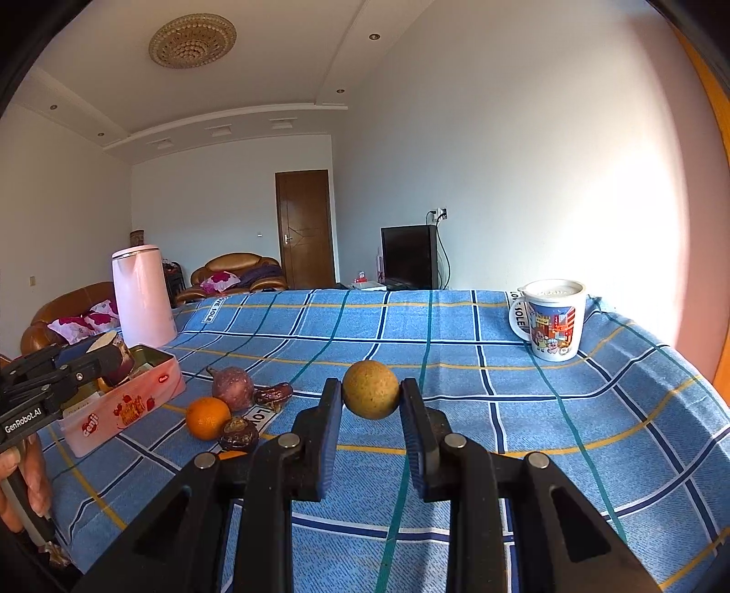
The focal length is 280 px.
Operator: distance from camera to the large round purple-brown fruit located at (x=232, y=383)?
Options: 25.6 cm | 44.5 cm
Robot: 25.6 cm
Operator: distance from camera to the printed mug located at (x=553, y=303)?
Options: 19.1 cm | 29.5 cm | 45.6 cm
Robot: 29.5 cm
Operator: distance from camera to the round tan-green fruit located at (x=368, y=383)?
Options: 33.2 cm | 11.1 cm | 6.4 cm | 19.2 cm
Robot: 11.1 cm
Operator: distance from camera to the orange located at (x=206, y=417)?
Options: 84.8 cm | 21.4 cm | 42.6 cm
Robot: 21.4 cm
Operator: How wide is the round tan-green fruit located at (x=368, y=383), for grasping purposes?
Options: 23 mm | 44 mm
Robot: 23 mm
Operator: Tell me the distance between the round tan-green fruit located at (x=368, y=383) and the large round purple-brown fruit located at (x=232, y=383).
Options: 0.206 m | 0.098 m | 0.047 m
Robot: 0.206 m
